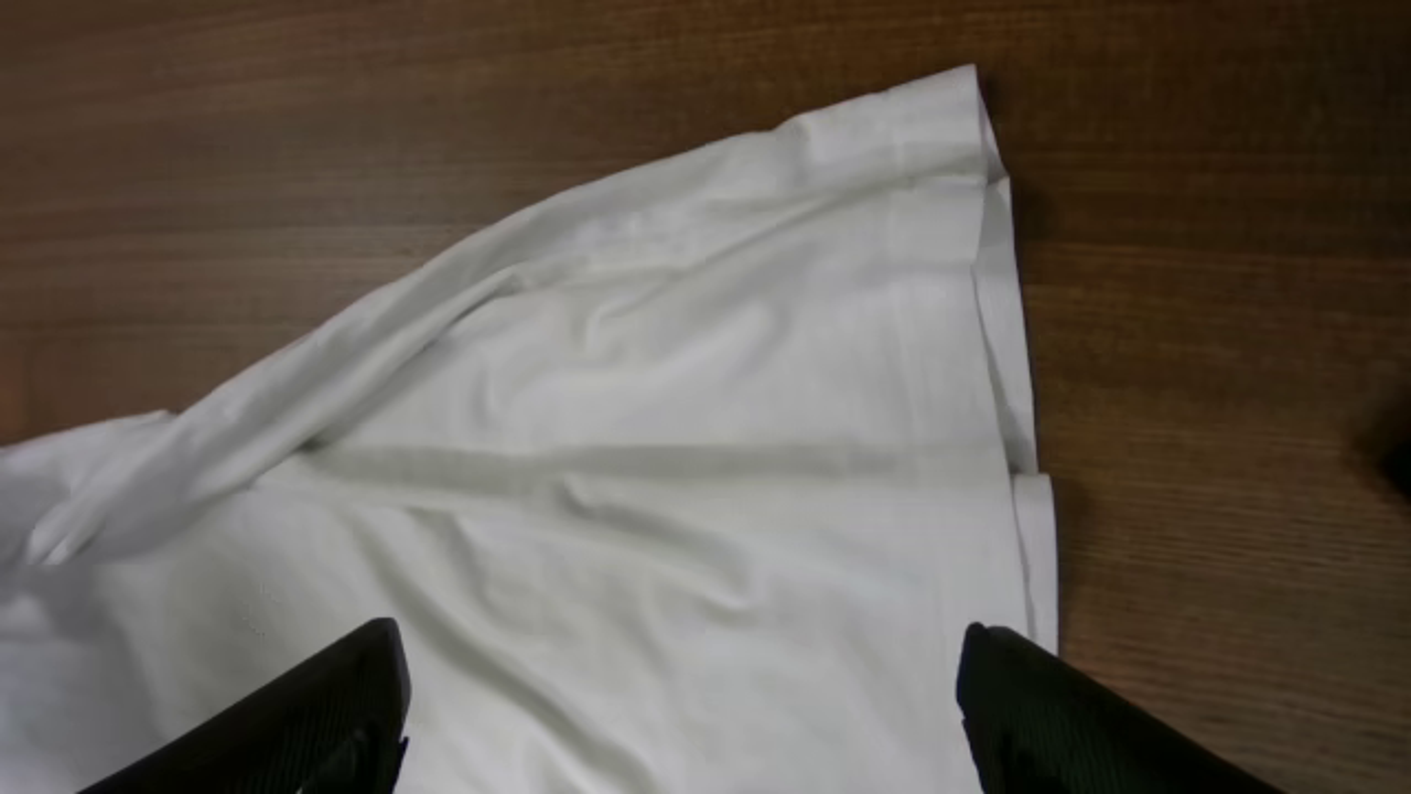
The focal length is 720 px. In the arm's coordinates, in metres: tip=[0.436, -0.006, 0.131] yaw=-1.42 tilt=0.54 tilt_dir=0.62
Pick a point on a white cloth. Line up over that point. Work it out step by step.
White cloth: pixel (640, 453)
Spot straight below the gripper: (812, 525)
Gap right in the picture ≈ -0.059 m
Gap up in the picture ≈ 0.022 m
Picture right, in the arm's axes = (cos(yaw), sin(yaw)) = (cos(-1.42), sin(-1.42)) = (0.150, -0.989)
Picture up, in the arm's axes = (-sin(yaw), cos(yaw)) = (0.989, 0.150)
Move = gap right · picture right + gap up · picture up = -0.059 · (0.150, -0.989) + 0.022 · (0.989, 0.150) = (0.013, 0.062) m
Goal = tip + move = (0.436, -0.006) + (0.013, 0.062) = (0.449, 0.056) m
Distance to move = √(0.013² + 0.062²) = 0.063 m
Lined up before moving (within 0.02 m)? 0.063 ≥ 0.02, so no
